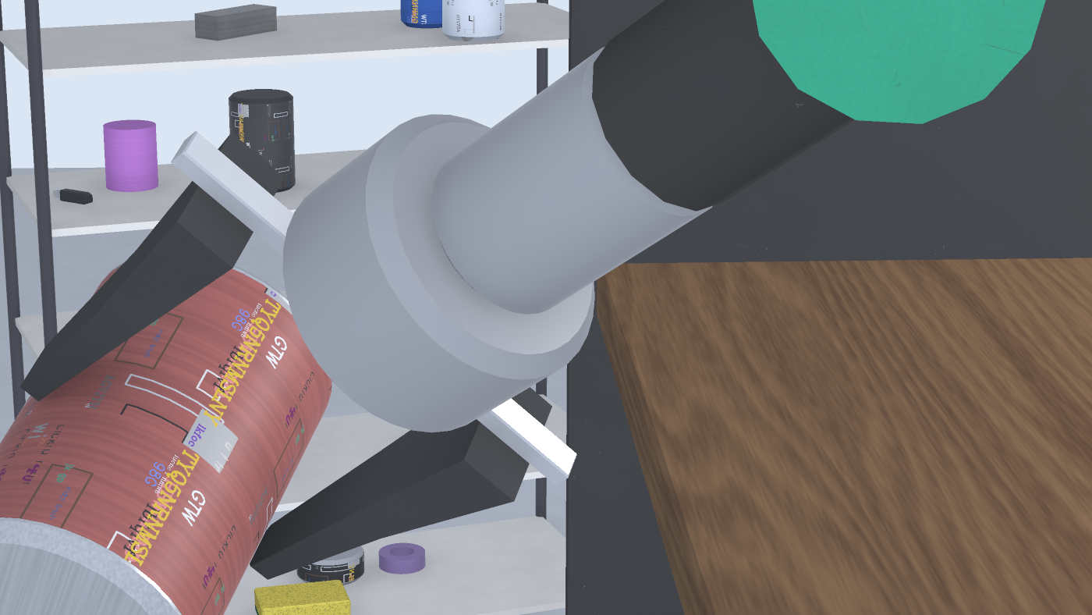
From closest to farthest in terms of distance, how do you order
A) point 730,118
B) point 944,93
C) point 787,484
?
1. point 944,93
2. point 730,118
3. point 787,484

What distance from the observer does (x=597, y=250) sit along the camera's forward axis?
0.495m

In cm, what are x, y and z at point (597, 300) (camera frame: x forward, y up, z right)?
(119.4, 0.4, 2.7)

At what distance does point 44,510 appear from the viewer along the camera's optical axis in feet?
1.881

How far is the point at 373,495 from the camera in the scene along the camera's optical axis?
0.592m

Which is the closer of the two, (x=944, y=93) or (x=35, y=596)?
(x=944, y=93)

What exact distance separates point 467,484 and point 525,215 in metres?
0.098

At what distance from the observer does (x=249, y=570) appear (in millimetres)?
2914

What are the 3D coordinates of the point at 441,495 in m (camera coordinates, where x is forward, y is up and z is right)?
(0.574, -0.047, -0.026)

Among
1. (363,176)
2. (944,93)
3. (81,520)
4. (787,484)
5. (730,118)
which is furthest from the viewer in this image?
(787,484)

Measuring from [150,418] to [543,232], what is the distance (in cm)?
15.3

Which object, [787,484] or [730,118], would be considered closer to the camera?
[730,118]

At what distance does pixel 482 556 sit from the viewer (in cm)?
296.5

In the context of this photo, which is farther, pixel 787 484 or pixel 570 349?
pixel 787 484

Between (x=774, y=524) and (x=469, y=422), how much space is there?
1.011 feet

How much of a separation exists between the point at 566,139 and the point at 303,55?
207.6cm

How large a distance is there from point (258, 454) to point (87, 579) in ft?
0.210

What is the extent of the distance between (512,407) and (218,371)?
92 millimetres

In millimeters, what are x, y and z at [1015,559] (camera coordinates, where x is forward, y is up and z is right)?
(803, -88, 164)

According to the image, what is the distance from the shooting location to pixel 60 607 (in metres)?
0.585

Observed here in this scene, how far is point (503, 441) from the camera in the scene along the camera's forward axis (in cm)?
57.0

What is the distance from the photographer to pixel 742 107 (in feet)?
1.489

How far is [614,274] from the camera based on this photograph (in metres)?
1.174
